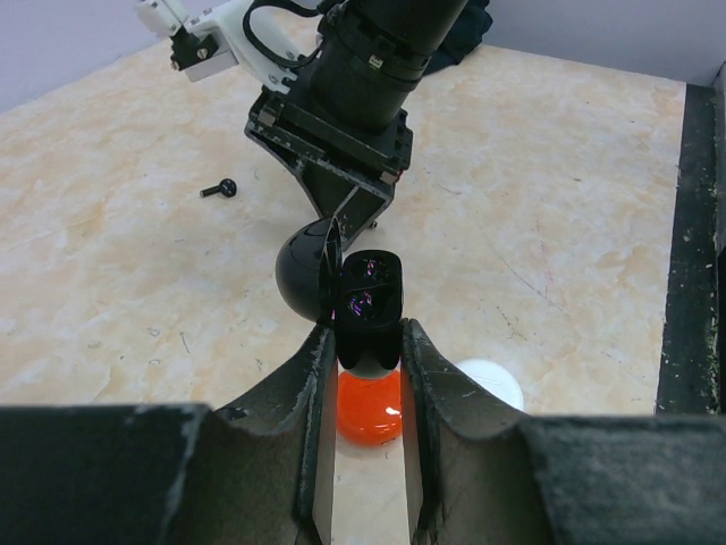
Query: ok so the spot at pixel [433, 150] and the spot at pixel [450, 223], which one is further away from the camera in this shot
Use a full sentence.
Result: Of the spot at pixel [433, 150] and the spot at pixel [450, 223], the more remote from the camera is the spot at pixel [433, 150].
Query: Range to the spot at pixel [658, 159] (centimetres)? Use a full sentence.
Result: The camera is separated from the spot at pixel [658, 159] by 44.2 centimetres.
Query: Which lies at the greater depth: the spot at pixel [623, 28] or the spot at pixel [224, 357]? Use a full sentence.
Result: Of the spot at pixel [623, 28] and the spot at pixel [224, 357], the one with the larger depth is the spot at pixel [623, 28].
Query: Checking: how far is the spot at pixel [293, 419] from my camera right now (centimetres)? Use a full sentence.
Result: Relative to the camera, the spot at pixel [293, 419] sits at a depth of 6.9 centimetres.
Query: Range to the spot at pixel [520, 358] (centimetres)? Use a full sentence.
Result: The spot at pixel [520, 358] lies at roughly 28.8 centimetres from the camera.
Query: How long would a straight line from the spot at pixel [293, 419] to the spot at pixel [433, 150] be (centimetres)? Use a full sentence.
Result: The Euclidean distance from the spot at pixel [293, 419] to the spot at pixel [433, 150] measures 41.9 centimetres.
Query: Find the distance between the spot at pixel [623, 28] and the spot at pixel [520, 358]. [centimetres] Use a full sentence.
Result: The distance separating the spot at pixel [623, 28] and the spot at pixel [520, 358] is roughly 56.8 centimetres.
